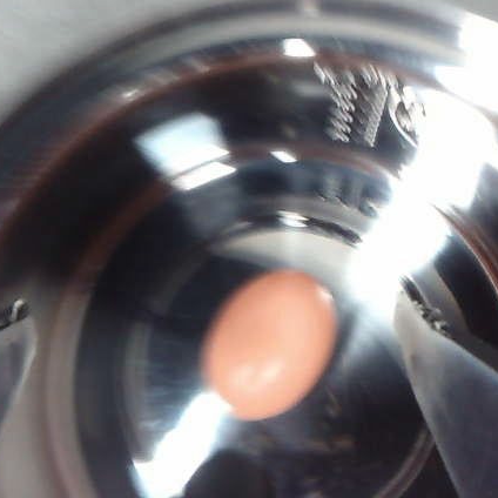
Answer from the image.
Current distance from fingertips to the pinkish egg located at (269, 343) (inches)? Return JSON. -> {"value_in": 2}
